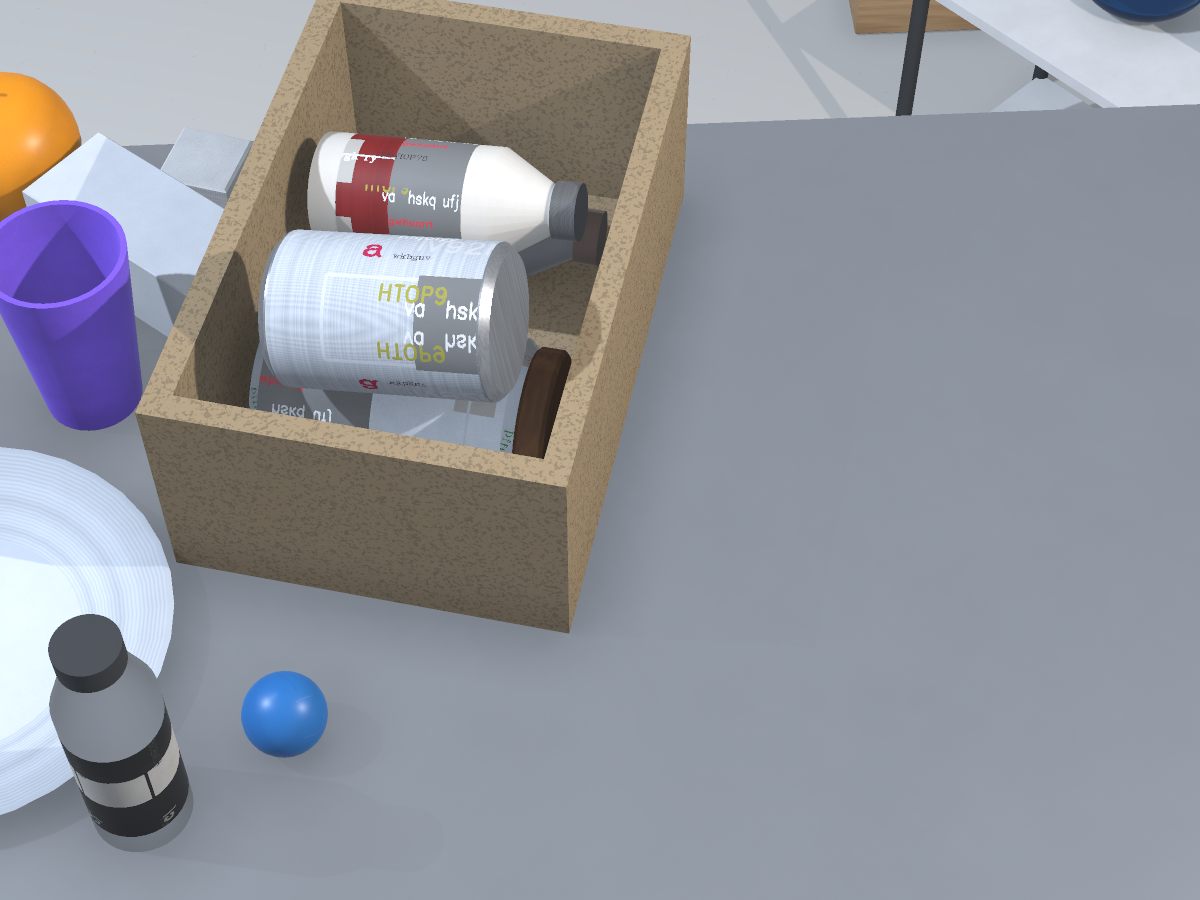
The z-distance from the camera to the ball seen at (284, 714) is 0.969 m.
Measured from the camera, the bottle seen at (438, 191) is 1.075 m away.
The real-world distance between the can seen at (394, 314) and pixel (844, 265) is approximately 0.324 m.
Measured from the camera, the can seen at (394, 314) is 0.957 m away.
